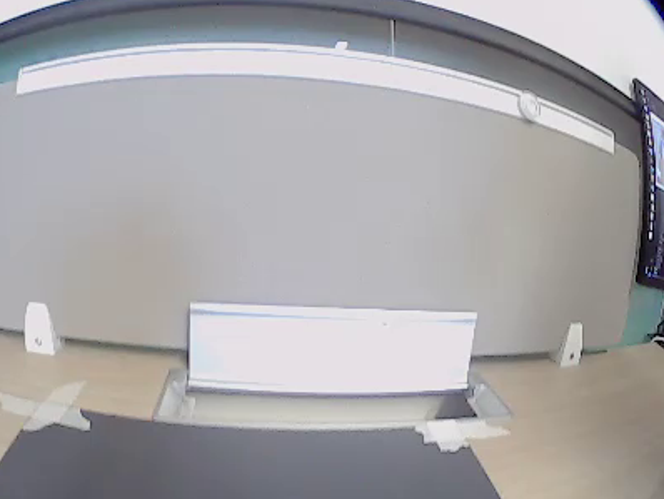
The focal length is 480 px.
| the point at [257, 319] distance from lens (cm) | 48 |
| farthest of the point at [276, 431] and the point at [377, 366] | point at [377, 366] |
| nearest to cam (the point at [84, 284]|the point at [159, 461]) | point at [159, 461] |
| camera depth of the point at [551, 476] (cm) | 31 |
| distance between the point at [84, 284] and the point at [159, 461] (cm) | 24 |
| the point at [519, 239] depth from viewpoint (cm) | 52 |
